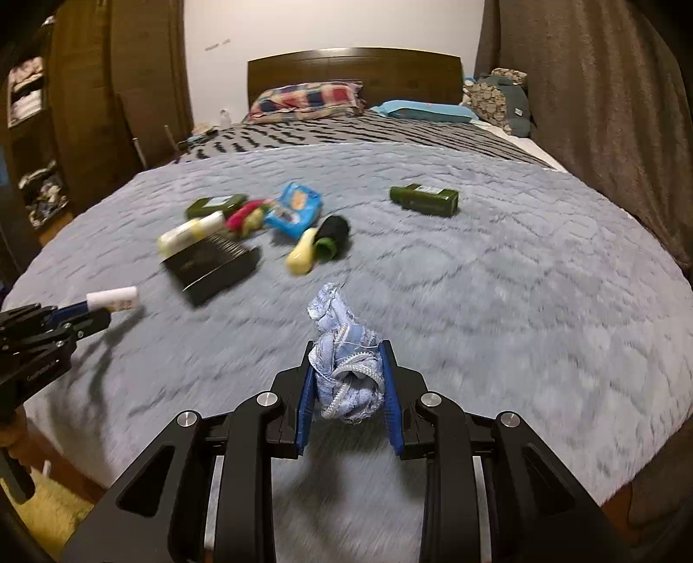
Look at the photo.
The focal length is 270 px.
Estimate how far from the lens the crumpled pale blue wrapper at pixel column 344, row 364 is.
Estimated at 10.1 cm.
